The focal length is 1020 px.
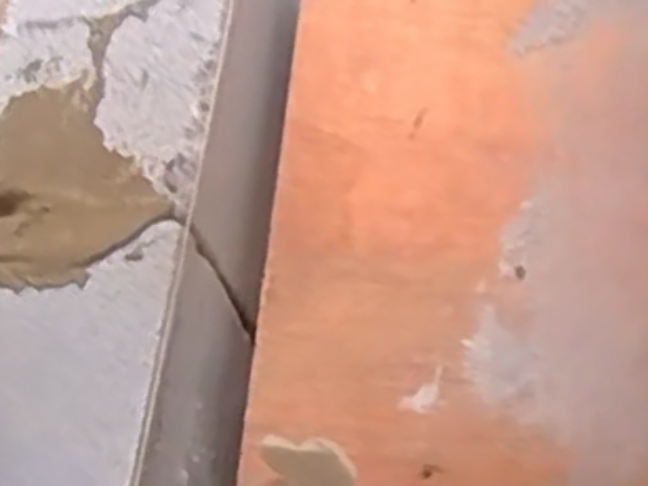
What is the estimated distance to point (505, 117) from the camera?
0.494 meters

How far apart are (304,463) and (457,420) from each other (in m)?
0.068

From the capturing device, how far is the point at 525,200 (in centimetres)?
47.4

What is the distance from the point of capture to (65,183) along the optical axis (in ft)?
1.381

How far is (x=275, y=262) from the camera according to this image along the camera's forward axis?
468 millimetres

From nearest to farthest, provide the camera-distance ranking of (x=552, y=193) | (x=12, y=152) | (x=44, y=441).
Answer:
1. (x=44, y=441)
2. (x=12, y=152)
3. (x=552, y=193)

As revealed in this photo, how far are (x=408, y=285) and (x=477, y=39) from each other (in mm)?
137

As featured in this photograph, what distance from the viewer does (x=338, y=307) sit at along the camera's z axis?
0.461 metres

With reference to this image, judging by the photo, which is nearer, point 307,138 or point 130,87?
point 130,87

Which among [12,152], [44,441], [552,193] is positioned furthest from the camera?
[552,193]

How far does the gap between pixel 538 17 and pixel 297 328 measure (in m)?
0.201

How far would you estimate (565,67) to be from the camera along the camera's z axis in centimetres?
50.2

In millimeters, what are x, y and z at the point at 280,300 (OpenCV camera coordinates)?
(-19, 26, 463)

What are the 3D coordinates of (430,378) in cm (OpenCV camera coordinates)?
(4.7, 6.0, 44.7)

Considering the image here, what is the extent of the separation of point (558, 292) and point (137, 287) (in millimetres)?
187

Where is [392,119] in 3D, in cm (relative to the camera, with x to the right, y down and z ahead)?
(3.4, -6.1, 49.4)

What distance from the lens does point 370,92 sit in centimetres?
50.0

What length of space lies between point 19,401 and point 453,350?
0.182 meters

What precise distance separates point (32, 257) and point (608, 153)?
0.266 meters

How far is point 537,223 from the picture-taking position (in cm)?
46.8

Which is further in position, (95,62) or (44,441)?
(95,62)

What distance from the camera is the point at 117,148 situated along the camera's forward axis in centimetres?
42.4

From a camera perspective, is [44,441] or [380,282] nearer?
[44,441]
